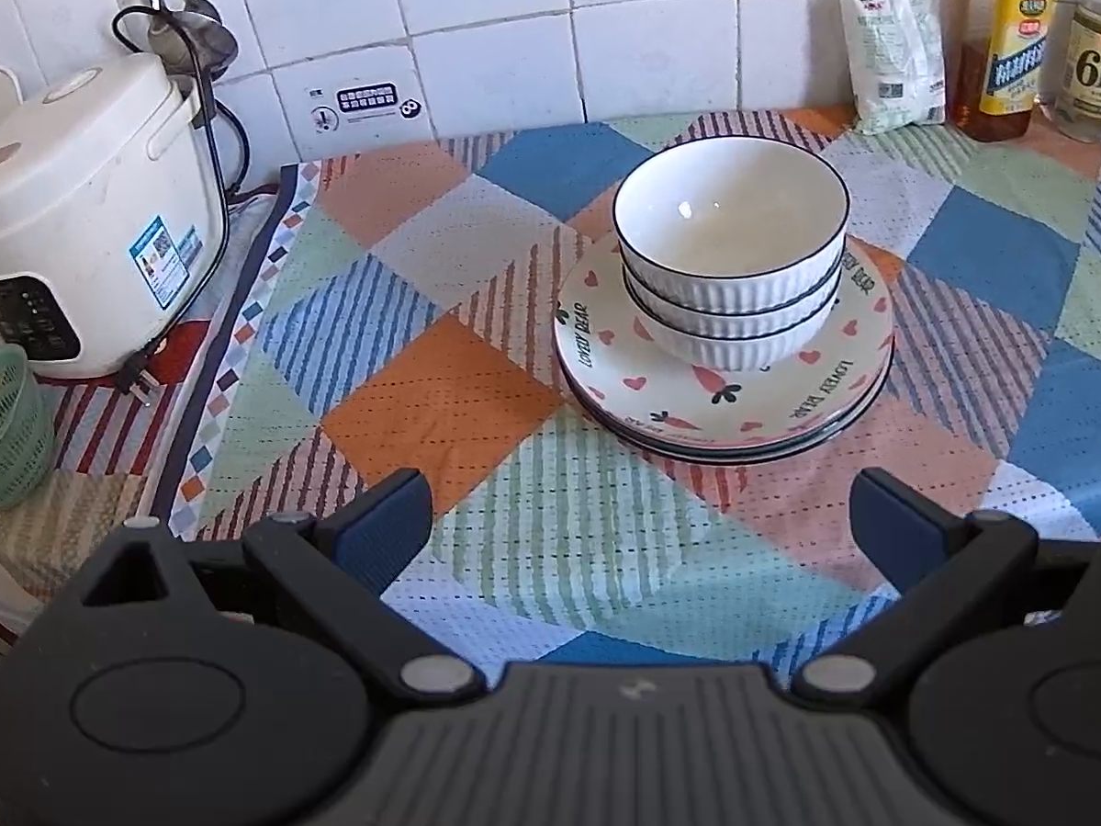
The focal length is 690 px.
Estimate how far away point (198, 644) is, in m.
0.06
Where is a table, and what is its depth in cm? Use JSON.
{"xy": [994, 264], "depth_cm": 47.6}
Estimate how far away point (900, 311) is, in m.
0.45
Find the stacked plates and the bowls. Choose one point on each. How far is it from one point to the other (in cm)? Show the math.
Stacked plates: pixel (723, 392), depth ≈ 38.9 cm
Bowls: pixel (732, 254), depth ≈ 36.6 cm
Offset across the image ≈ 7.7 cm
Depth offset = 38.9 − 36.6 = 2.3 cm
Distance = √(offset across the image² + depth offset²) = √(7.7² + 2.3²) = 8.0 cm
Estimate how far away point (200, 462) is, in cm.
40.6
